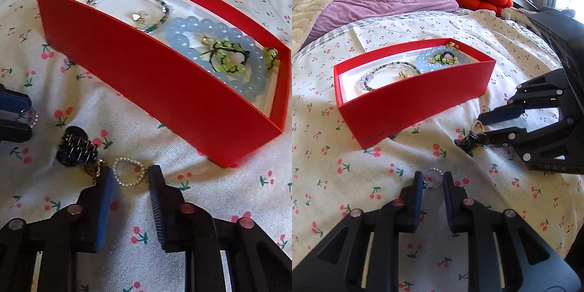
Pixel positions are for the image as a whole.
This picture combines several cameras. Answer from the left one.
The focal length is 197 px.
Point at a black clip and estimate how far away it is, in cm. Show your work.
Pixel: (76, 150)
Edge pixels: (58, 146), (97, 146)
Span in pixels = 97 - 58 = 39 px
Actual span ~ 2.3 cm
Distance from the camera = focal length * actual span / span in pixels = 197 * 2.3 / 39 = 11.6 cm
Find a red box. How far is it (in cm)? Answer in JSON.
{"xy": [156, 76], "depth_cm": 10.1}
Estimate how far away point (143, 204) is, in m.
0.107
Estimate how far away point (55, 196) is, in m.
0.107
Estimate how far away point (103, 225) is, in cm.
7.5
